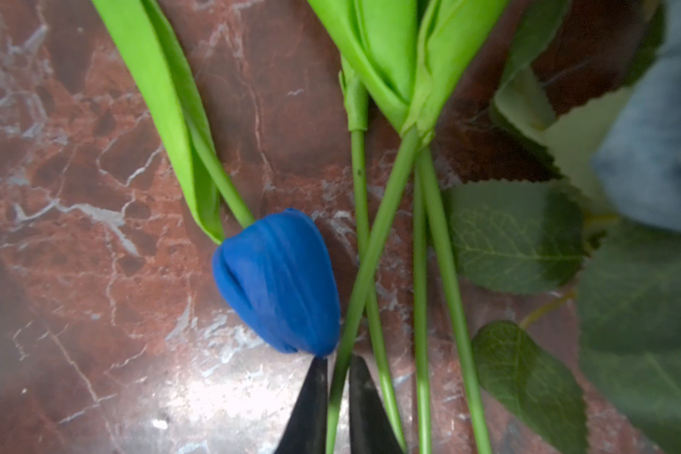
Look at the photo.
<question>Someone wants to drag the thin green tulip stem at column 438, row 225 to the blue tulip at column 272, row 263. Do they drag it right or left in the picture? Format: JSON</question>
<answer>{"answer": "left"}</answer>
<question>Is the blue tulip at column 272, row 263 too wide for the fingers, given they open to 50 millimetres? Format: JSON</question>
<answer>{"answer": false}</answer>
